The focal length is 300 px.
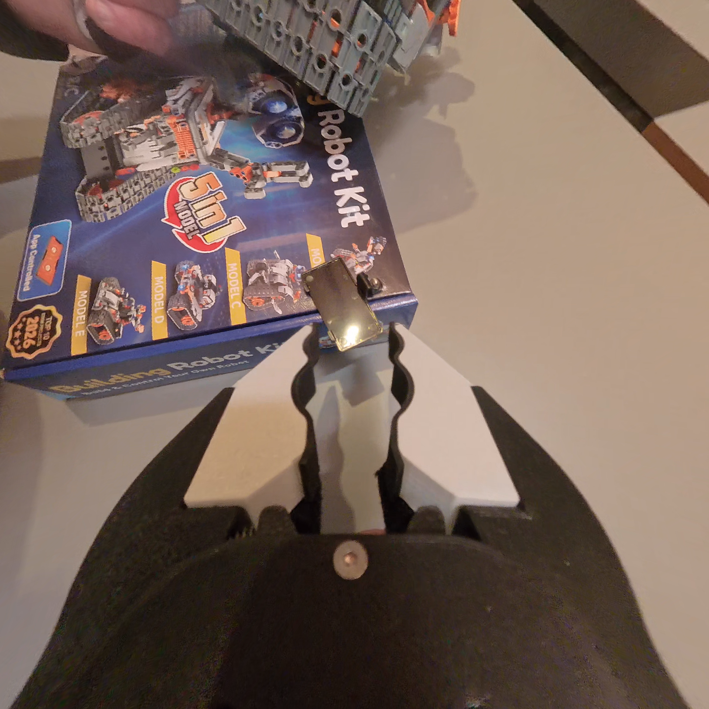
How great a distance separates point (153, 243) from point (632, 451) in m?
0.314

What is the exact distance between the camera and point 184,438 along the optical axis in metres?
0.075

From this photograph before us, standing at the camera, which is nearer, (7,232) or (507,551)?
(507,551)

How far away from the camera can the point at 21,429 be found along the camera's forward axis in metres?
0.204

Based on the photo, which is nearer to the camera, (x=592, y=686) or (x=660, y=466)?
(x=592, y=686)

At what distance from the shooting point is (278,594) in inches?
1.78

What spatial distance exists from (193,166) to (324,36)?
10.8 cm

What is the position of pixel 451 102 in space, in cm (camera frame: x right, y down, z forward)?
(9.3, -24.2, 28.5)

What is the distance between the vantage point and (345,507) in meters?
0.179

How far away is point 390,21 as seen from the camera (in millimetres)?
148

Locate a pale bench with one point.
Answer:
(537, 268)

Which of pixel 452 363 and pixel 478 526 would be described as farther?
pixel 452 363

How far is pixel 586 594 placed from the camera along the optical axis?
0.160 feet

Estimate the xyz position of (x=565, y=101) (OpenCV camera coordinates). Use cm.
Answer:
(19.7, -23.6, 27.8)

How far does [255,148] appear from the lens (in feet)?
0.645

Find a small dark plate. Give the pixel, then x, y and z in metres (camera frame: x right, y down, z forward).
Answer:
(341,307), at (-0.007, -0.025, 0.157)

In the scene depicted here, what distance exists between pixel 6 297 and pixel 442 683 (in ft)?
1.192

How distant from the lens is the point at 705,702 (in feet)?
0.473

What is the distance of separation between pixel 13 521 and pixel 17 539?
1.1 centimetres

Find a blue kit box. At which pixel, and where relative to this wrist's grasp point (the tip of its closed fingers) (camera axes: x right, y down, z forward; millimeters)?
(153, 230), offset (-121, -60, 26)
